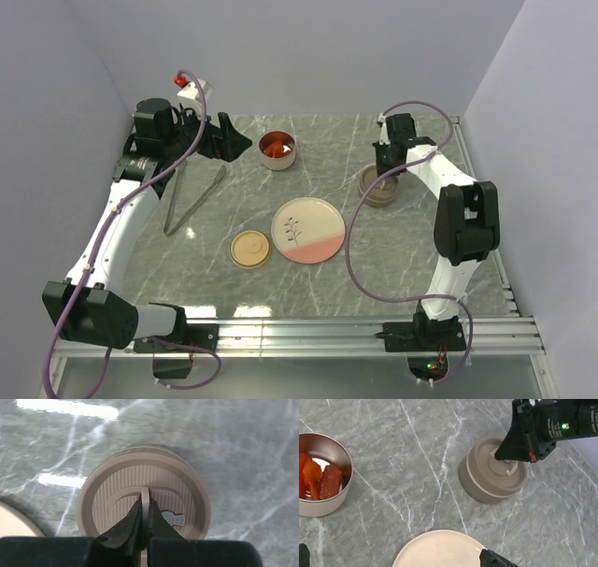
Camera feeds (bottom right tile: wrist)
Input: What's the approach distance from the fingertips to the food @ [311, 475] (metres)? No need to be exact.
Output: 0.26m
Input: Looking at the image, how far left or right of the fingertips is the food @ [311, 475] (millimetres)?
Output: Left: 139mm
